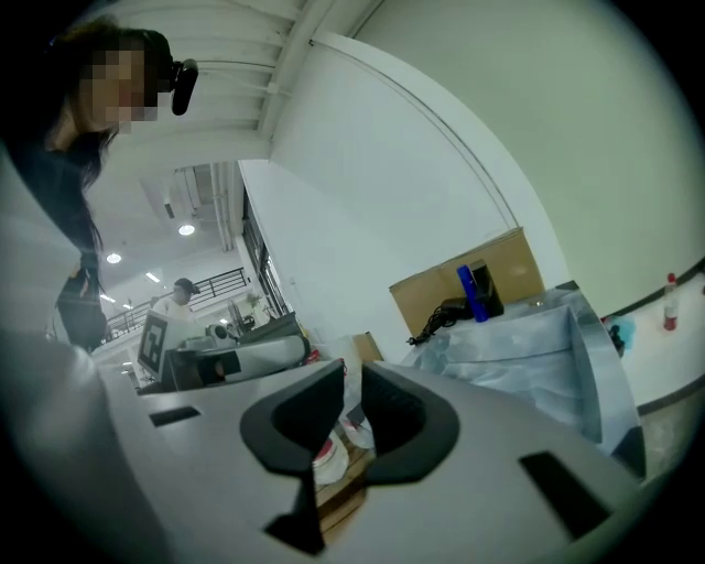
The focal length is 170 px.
Q: camera to point (413, 194) distance pls
(a) 1.636 meters
(b) 0.981 meters
(c) 0.588 meters
(d) 0.353 meters
A: c
Q: As seen in the photo, which lies farther from the camera: the hair dryer at pixel (449, 315) or point (300, 160)?
(a) point (300, 160)
(b) the hair dryer at pixel (449, 315)
A: a
Q: quick q: point (206, 207) under 2.2 meters from the cam?
(a) No
(b) Yes
A: a
Q: distance the hair dryer at pixel (449, 315) and point (479, 185)
(a) 0.436 meters
(b) 0.150 meters
(c) 0.088 meters
(d) 0.255 meters
A: a
Q: Q: distance between point (300, 160) and point (206, 207)?
(a) 5.162 meters
(b) 3.212 meters
(c) 1.244 meters
(d) 1.999 meters
A: a
